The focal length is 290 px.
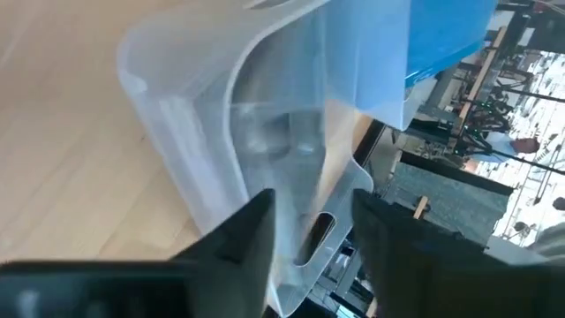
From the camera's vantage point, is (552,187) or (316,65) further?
(552,187)

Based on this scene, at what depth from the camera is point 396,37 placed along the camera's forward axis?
0.196 meters

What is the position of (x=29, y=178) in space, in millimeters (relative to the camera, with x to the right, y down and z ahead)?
(-104, 8, 118)

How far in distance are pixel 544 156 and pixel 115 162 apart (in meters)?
4.203

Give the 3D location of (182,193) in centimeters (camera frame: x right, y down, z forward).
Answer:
(-6.6, 2.3, 19.0)

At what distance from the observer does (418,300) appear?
0.062 m

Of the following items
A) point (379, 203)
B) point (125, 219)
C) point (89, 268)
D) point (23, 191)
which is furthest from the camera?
point (125, 219)

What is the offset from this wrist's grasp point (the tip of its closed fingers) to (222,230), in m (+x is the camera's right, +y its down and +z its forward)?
(-0.026, 0.000, -0.036)

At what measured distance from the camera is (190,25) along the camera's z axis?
14.2 centimetres

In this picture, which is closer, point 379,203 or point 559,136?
point 379,203

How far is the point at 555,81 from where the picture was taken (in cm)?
308.5

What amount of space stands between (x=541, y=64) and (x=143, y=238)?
4.350 metres

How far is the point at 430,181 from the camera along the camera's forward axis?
364.5 centimetres

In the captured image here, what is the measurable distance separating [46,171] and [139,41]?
0.070 metres

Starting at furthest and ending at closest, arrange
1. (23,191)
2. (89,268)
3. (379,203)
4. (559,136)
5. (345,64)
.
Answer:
(559,136) → (345,64) → (23,191) → (379,203) → (89,268)

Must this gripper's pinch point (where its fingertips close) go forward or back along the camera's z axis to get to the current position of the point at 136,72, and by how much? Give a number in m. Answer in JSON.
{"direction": "forward", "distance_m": 0.026}

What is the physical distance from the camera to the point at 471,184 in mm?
3563

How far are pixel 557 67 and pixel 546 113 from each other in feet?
1.656

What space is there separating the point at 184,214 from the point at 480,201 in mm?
4116

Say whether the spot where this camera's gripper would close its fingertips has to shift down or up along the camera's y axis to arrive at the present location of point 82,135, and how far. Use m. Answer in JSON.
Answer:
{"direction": "up", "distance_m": 0.029}

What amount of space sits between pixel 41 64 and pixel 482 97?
4064mm

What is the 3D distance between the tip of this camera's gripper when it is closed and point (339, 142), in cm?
27.0

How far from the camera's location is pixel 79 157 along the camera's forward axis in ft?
0.428

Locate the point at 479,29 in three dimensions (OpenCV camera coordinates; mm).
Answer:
(180, -117, 257)

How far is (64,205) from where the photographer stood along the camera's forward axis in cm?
13.3

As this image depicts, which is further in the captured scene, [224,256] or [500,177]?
[500,177]

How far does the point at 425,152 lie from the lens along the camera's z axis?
147.44 inches
